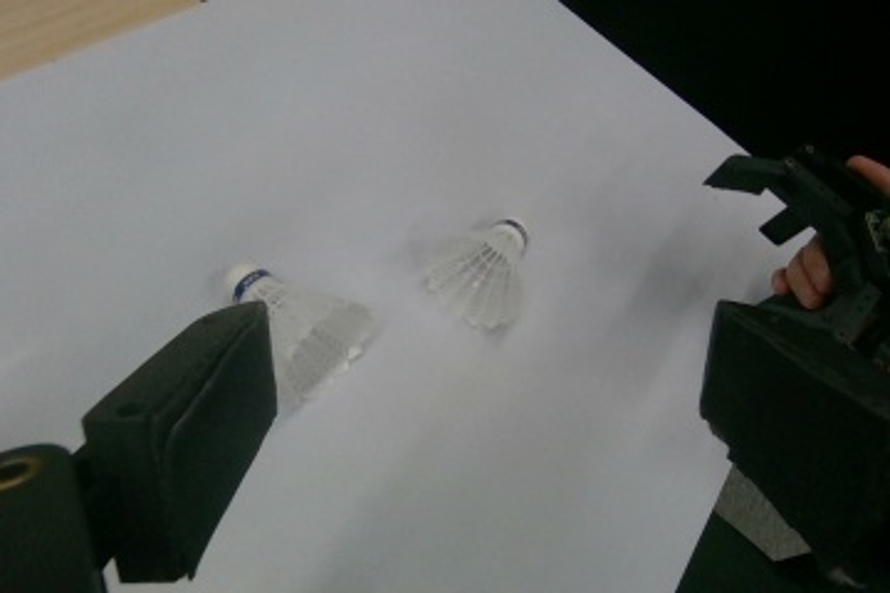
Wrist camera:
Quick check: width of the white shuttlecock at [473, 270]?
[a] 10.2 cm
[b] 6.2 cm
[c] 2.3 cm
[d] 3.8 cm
b
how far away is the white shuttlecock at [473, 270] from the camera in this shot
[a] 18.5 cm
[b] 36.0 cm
b
